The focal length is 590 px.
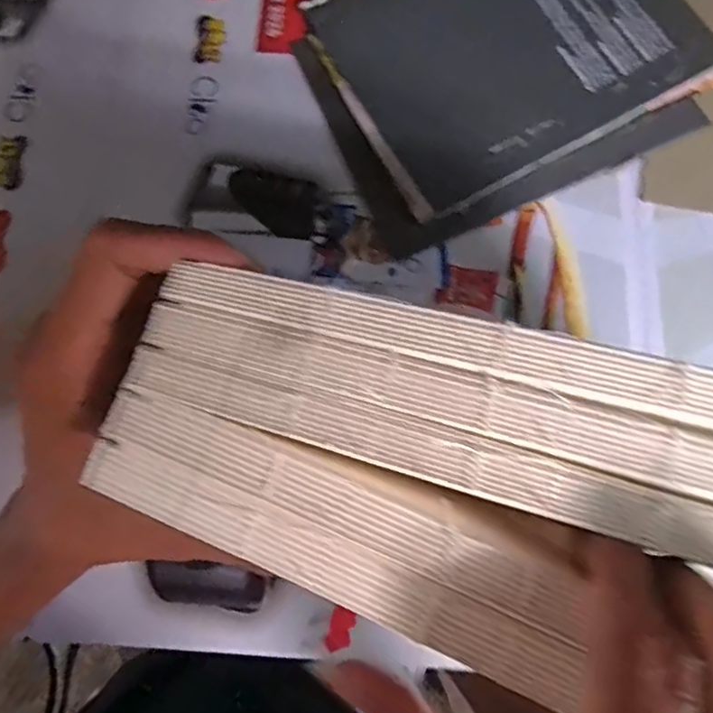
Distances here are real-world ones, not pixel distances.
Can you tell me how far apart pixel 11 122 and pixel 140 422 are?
28.9 cm

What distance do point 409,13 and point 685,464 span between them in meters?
0.317

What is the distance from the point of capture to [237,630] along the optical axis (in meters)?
0.309

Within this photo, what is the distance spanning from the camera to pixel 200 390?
17.1 centimetres

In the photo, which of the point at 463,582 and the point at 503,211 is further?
the point at 503,211

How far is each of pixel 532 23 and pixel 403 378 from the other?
0.297 meters

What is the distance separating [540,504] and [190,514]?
0.312 ft

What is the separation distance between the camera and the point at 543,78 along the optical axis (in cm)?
34.4

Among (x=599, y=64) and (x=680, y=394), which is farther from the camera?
(x=599, y=64)

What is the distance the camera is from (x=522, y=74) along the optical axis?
34.5cm

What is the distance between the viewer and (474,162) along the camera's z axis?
0.336 m

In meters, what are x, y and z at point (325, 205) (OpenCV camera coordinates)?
(-0.018, -0.090, 0.346)

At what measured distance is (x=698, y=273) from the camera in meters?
0.336

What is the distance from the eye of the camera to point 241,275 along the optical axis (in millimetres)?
177

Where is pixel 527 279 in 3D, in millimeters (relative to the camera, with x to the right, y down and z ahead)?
(98, -45, 335)

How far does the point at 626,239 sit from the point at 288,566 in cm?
27.6

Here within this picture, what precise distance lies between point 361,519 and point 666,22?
0.373 meters

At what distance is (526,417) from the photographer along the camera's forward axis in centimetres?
16.8

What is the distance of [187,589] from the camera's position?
12.34 inches

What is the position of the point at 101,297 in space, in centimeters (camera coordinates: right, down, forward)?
(-7.7, -1.8, 18.0)

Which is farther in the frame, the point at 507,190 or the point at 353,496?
the point at 507,190
